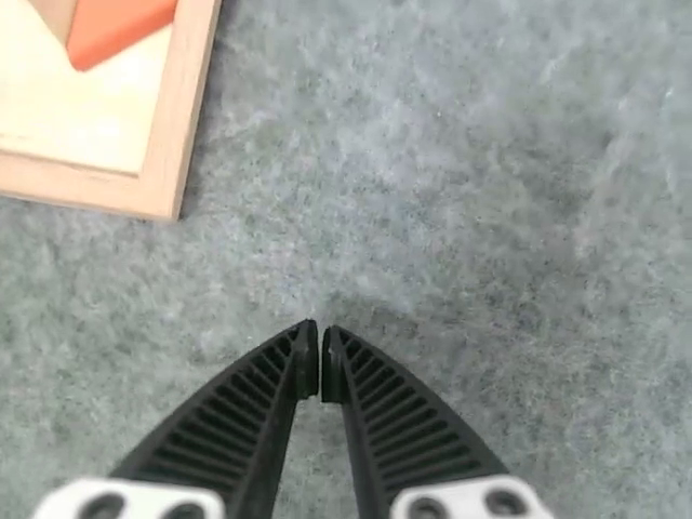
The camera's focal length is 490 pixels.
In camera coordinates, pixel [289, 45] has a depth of 15.5 centimeters.
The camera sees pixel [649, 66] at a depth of 16.9 centimeters.
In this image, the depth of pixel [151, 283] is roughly 14.3 centimeters.
